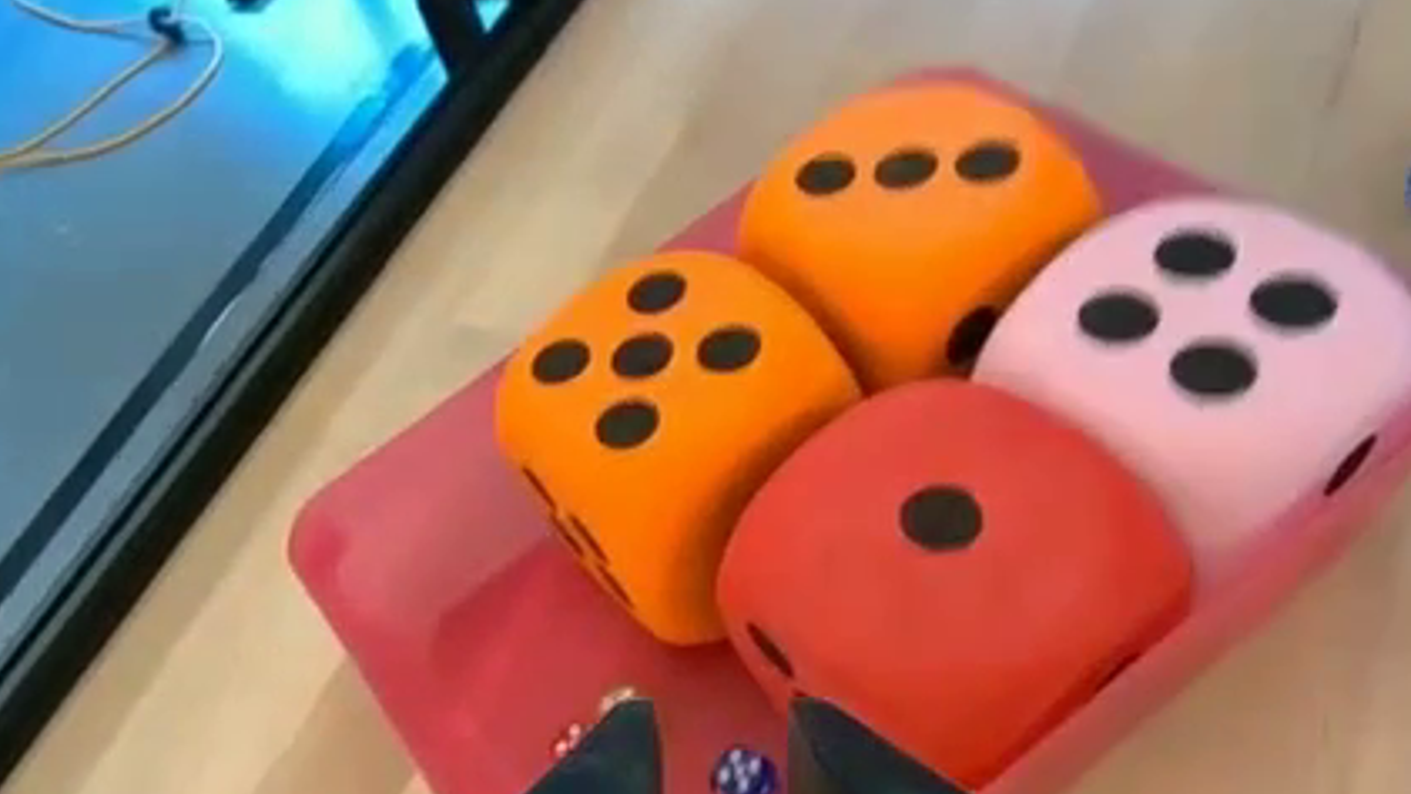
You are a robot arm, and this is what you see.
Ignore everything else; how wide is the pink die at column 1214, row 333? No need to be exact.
I'd put it at 8 centimetres.
